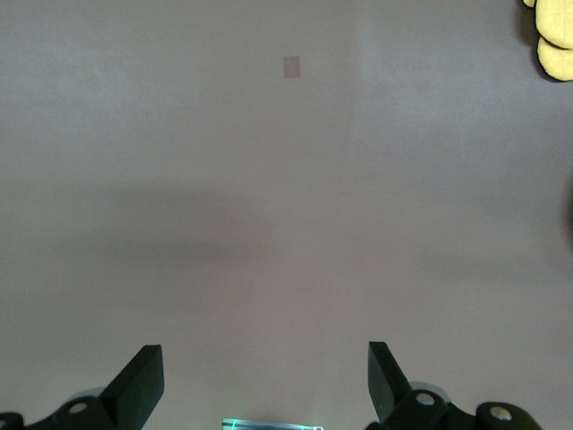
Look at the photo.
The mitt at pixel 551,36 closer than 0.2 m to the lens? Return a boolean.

false

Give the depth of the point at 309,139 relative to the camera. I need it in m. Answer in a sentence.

The camera is separated from the point at 309,139 by 0.539 m.

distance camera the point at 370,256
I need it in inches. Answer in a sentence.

The point at 370,256 lies at roughly 22.8 in from the camera.

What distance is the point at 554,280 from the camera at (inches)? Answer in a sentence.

In camera coordinates, the point at 554,280 has a depth of 22.7 in.

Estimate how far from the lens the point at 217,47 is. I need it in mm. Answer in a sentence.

Measured from the camera, the point at 217,47 is 515 mm away.

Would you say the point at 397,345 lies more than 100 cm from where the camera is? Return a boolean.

false

